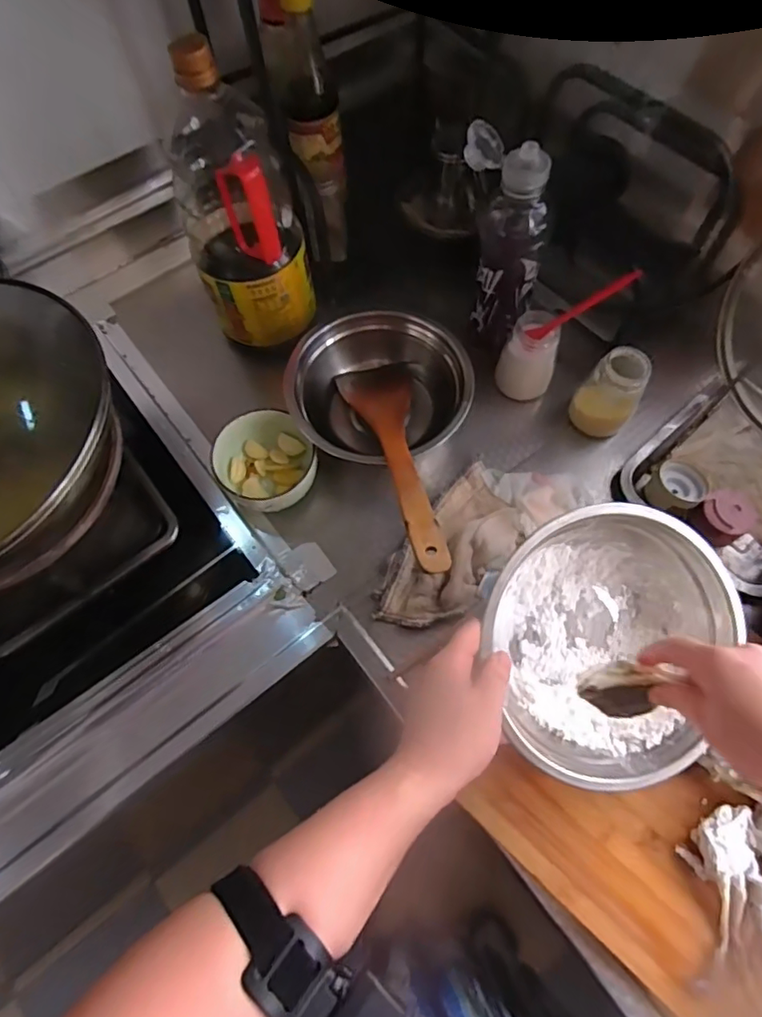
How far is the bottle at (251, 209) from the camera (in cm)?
55.0
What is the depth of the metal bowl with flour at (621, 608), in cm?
46.2
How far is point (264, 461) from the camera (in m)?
0.55
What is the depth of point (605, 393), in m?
0.57
